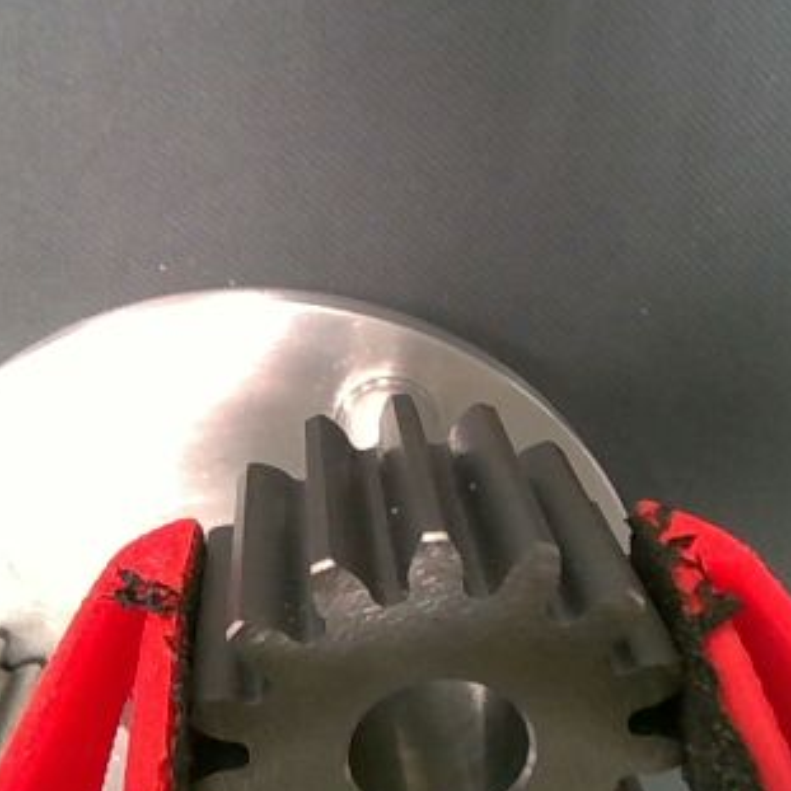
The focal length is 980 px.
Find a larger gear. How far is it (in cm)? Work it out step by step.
Position in the image: (436, 652)
Opposite edges: (197, 651), (672, 651)
Apparent size = 672 - 197 = 475 px
True size ≈ 3.9 cm
Depth = focal length × true size / apparent size = 980 × 3.9 / 475 = 8.0 cm
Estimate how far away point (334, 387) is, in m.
0.156
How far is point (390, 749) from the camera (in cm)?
8.6
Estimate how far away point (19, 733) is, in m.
0.068
